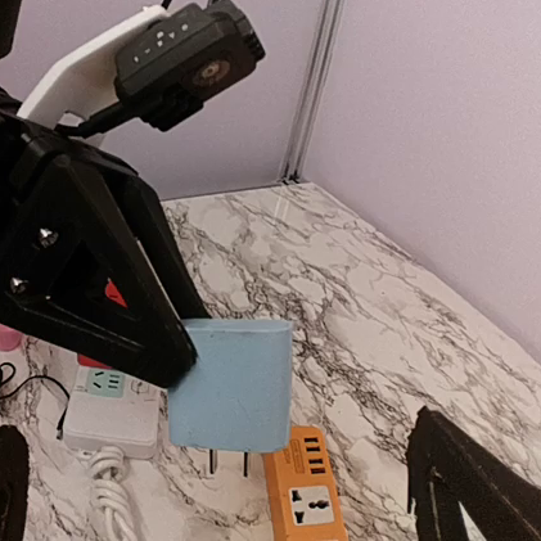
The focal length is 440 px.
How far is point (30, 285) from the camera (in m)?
0.145
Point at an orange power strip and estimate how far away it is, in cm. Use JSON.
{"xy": [307, 490], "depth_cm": 30.8}
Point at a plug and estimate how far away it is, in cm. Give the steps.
Pixel: (233, 387)
Edge pixels: (178, 384), (291, 386)
Span in pixels = sqrt((291 - 178)^2 + (386 - 384)^2) = 113 px
Real span: about 3.7 cm
Distance = focal length * real span / span in pixels = 440 * 3.7 / 113 = 14.4 cm
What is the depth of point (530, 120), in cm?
50.4
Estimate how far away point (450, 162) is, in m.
0.634
